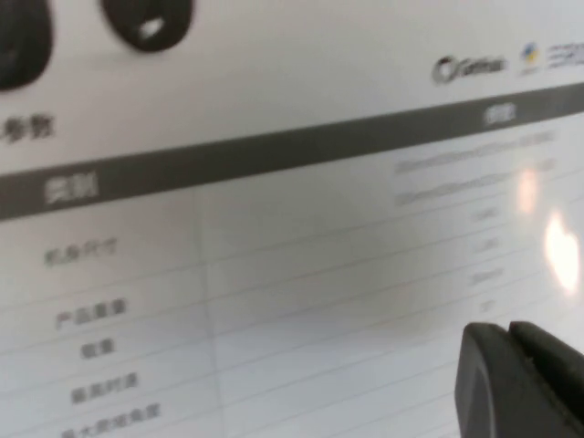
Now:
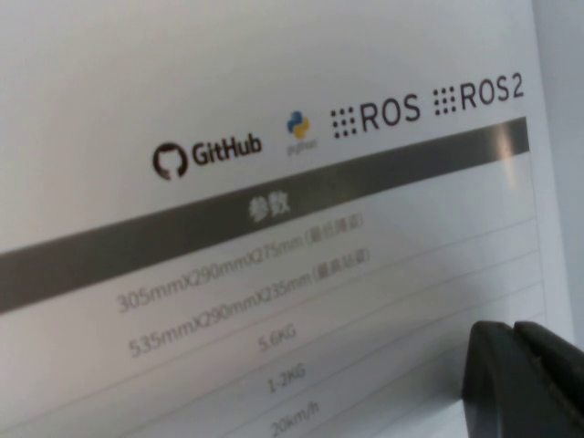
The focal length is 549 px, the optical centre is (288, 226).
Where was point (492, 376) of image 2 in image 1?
on the gripper
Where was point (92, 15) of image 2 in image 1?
out of view
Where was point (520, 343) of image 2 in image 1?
on the gripper
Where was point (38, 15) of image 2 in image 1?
out of view
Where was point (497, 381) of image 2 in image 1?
on the gripper
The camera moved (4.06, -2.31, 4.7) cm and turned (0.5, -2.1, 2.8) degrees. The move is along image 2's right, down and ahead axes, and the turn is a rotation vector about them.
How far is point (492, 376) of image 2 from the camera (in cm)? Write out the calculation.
Match in image 1: it moves with the camera, so can't triangulate
Estimated depth: about 9.2 cm
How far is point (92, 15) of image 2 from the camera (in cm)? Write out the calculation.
Match in image 1: out of view, so can't triangulate
Estimated depth: about 8.5 cm
